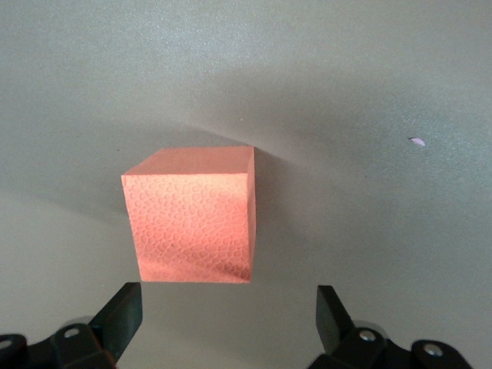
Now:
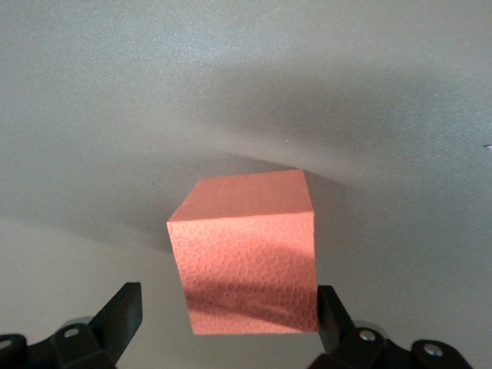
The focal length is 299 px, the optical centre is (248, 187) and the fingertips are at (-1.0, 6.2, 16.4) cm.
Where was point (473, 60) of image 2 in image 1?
[402, 62]
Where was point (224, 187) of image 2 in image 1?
[180, 154]
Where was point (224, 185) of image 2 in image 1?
[180, 153]
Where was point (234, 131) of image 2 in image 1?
[195, 108]
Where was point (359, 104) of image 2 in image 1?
[306, 92]
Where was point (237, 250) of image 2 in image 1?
[182, 204]
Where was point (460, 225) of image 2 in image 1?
[388, 208]
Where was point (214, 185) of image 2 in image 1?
[172, 153]
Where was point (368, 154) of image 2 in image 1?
[312, 137]
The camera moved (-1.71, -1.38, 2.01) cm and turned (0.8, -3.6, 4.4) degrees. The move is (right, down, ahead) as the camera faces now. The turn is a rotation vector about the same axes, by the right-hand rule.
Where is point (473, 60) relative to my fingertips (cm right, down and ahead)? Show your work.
In image 1: (402, 62)
Lens distortion: small
With the camera's turn undone = (402, 62) rotated by (-0.8, 3.6, -4.4) degrees = (415, 50)
Shift in x = 415 − 473 = -58 px
Pixels from centre = 415 − 248 = 167 px
Depth = (focal length × move right − pixels from centre × move ahead) / shift = (299 × (-1.71) − 167 × 2.01) / (-58) = (-511.29 − 335.67) / (-58) = -846.96 / (-58) = 14.6 cm
Right of the camera ≈ 11.1 cm
Down from the camera ≈ -6.3 cm
Offset = (right, down, depth) − fingertips = (11.1, -6.3, 14.6) − (-1.0, 6.2, 16.4) = (12.1, -12.5, -1.8) cm
Would the fingertips close on that exact spot? no
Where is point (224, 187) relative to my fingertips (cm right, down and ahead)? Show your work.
In image 1: (180, 154)
Lens distortion: small
With the camera's turn undone = (180, 154) rotated by (-0.8, 3.6, -4.4) degrees = (197, 163)
Shift in x = 197 − 224 = -27 px
Pixels from centre = 197 − 248 = -51 px
Depth = (focal length × move right − pixels from centre × move ahead) / shift = (299 × (-1.71) − (-51) × 2.01) / (-27) = (-511.29 − (-102.51)) / (-27) = -408.78 / (-27) = 15.1 cm
Right of the camera = (x − centre x) × depth / focal length = (224 − 248) × 15.1 / 299 = -1.2 cm
Down from the camera = (y − centre y) × depth / focal length = (187 − 187) × 15.1 / 299 = 0.0 cm
Offset = (right, down, depth) − fingertips = (-1.2, 0.0, 15.1) − (-1.0, 6.2, 16.4) = (-0.2, -6.2, -1.3) cm
Would the fingertips close on that exact spot? no
